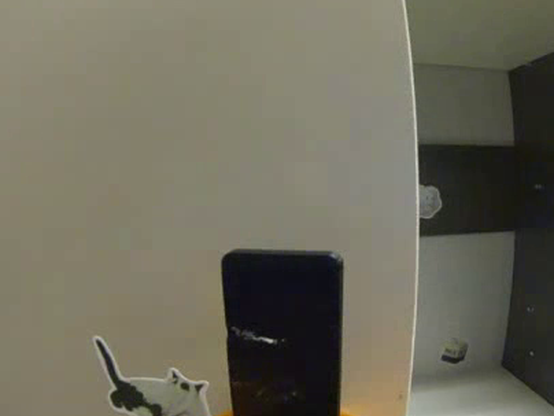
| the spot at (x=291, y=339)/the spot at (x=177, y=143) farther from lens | the spot at (x=177, y=143) |
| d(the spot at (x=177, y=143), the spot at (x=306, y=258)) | 0.08 m |
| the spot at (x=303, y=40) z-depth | 0.15 m |
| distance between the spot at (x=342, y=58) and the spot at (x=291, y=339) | 0.11 m |
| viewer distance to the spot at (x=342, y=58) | 0.15 m |
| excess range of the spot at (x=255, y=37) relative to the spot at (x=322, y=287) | 0.05 m |
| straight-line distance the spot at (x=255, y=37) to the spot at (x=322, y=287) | 0.11 m |
